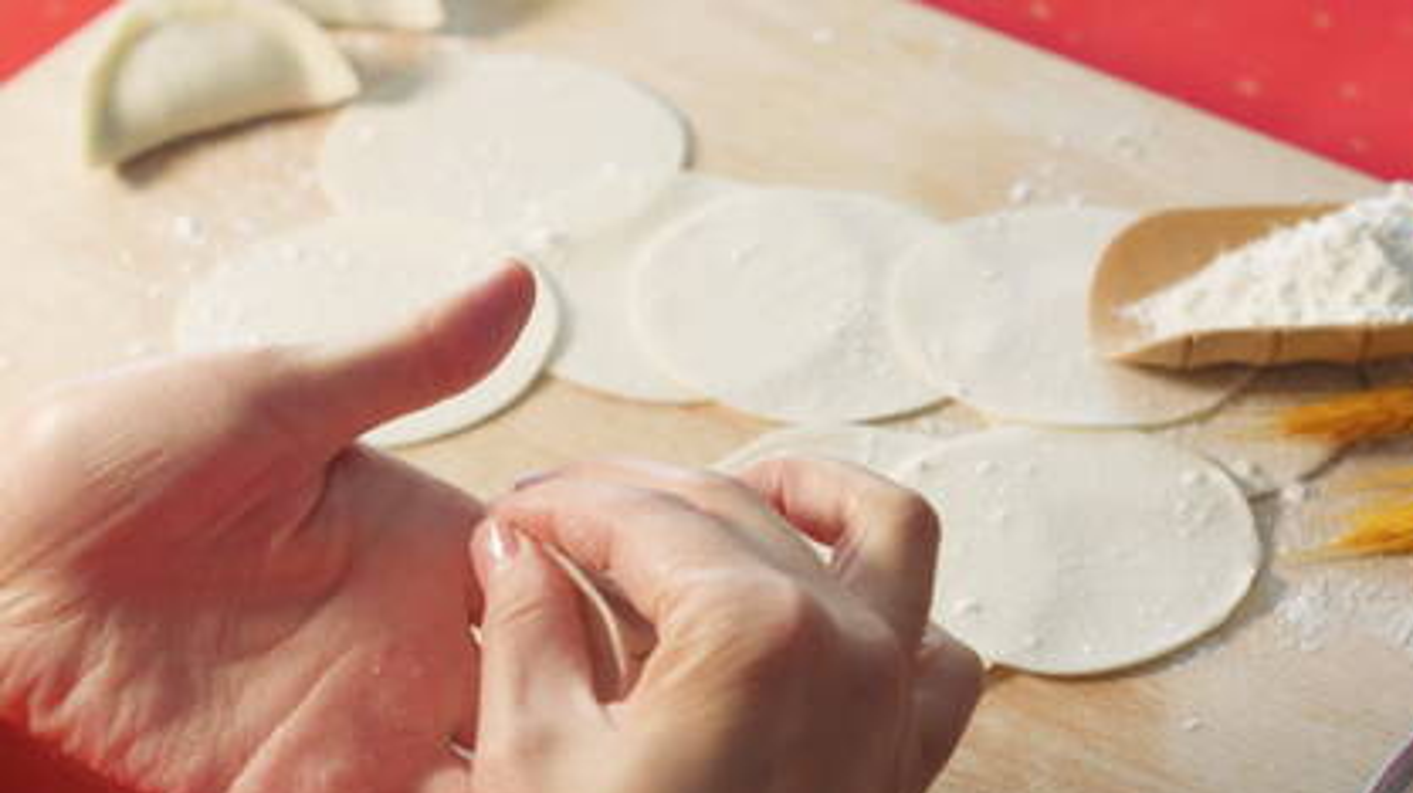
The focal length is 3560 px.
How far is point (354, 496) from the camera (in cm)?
75.8
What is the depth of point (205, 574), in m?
0.748
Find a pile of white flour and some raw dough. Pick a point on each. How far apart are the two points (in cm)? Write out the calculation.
Pile of white flour: at (1377, 279), depth ≈ 85.2 cm
Raw dough: at (367, 303), depth ≈ 87.2 cm
Offset across the image ≈ 24.5 cm
Depth offset = 87.2 - 85.2 = 2.0 cm
Total distance = √(offset across the image² + depth offset²) = √(24.5² + 2.0²) = 24.6 cm
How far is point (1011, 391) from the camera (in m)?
0.859
